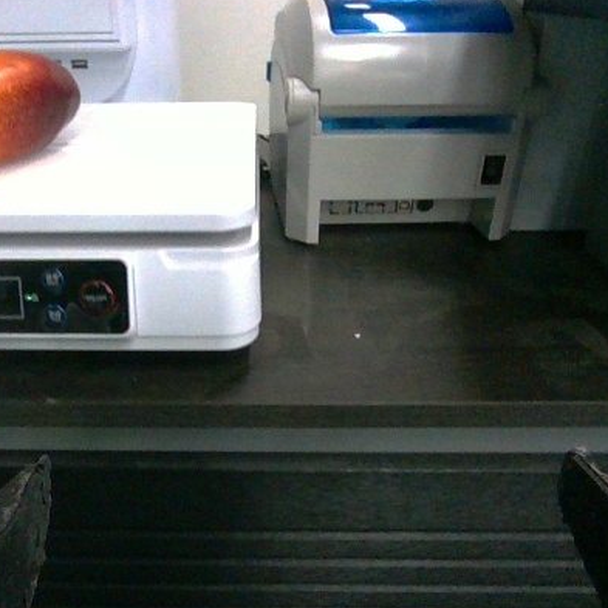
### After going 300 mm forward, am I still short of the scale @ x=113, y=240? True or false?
False.

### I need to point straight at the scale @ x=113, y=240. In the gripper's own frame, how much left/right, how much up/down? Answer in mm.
73 left, 38 down

